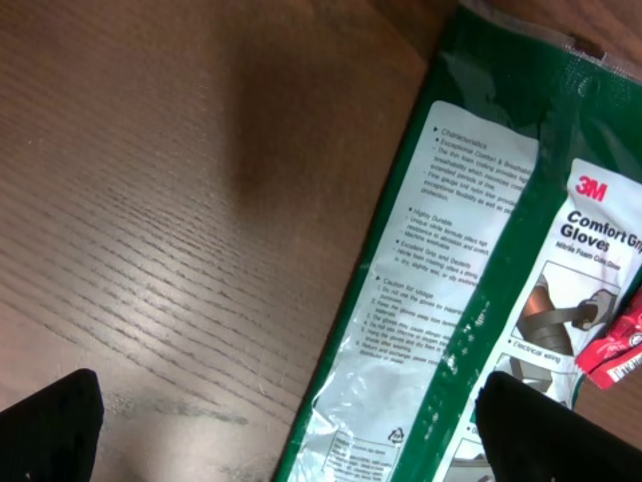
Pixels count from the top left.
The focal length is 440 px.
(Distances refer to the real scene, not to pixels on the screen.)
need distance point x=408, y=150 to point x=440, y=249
1.8 inches
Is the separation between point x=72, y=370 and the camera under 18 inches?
yes
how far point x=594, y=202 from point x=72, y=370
10.0 inches
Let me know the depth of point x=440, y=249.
7.8 inches
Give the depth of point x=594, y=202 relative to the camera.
8.0 inches
